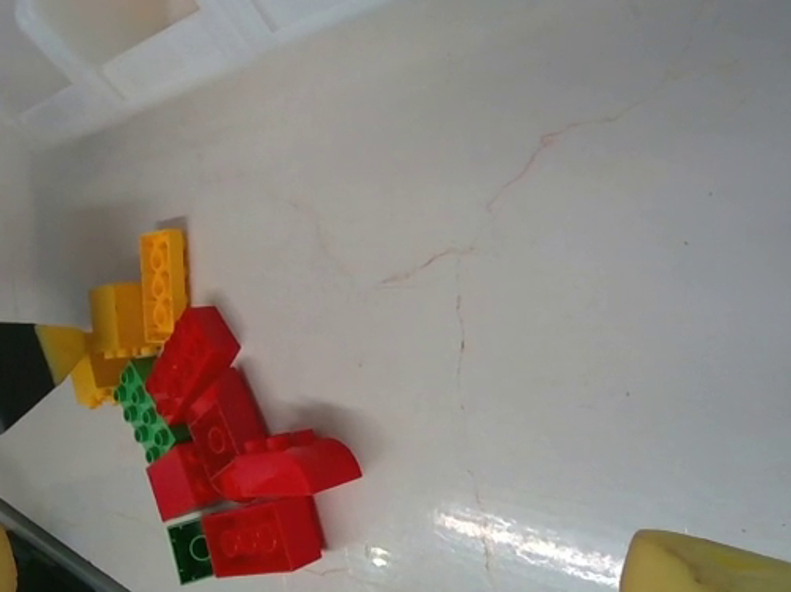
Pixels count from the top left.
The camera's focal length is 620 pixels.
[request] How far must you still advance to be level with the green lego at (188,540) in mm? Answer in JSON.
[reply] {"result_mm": 179}
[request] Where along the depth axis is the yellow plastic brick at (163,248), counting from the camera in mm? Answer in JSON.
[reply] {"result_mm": 353}
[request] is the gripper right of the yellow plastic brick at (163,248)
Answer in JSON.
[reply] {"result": true}
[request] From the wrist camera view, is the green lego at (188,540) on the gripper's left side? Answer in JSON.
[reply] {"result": true}
